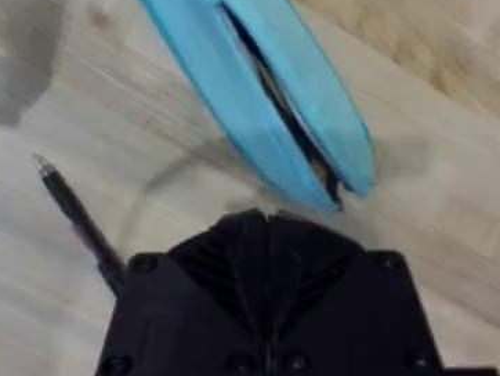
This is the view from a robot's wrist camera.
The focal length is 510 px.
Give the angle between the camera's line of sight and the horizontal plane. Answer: 84°
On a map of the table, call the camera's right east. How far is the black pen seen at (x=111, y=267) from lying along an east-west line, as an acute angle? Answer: 60°
